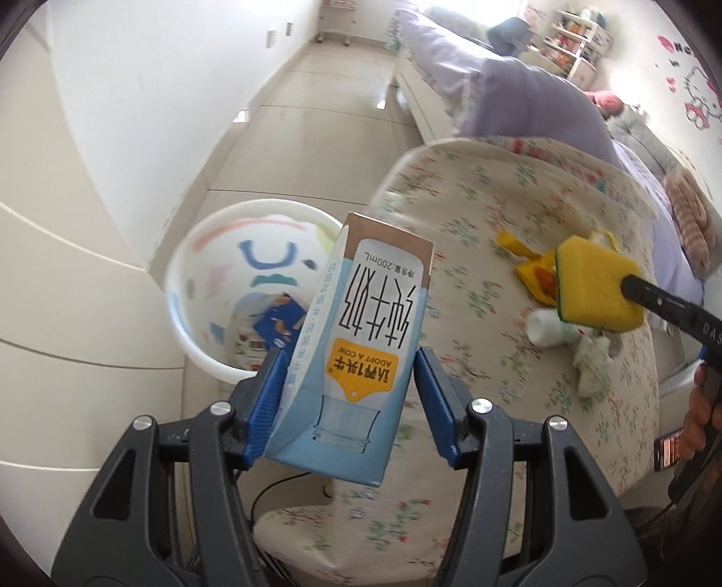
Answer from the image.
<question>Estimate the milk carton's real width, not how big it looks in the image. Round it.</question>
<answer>About 5 cm</answer>
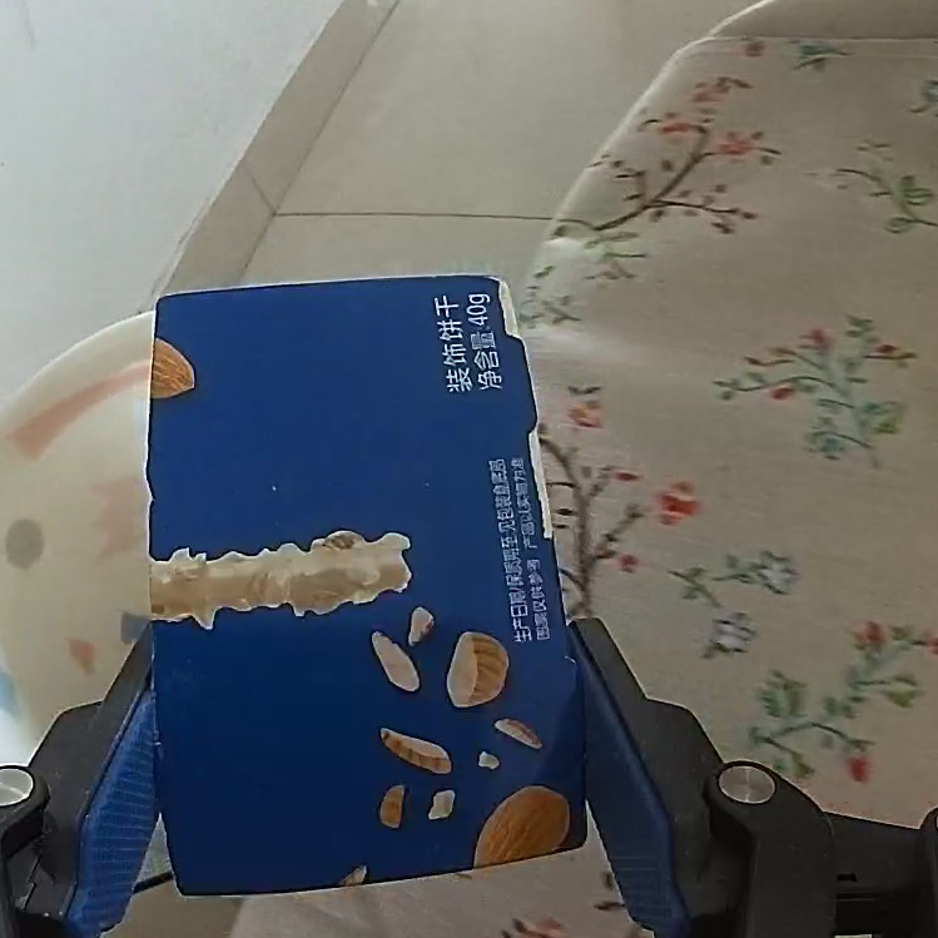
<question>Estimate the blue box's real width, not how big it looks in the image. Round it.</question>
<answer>About 6 cm</answer>
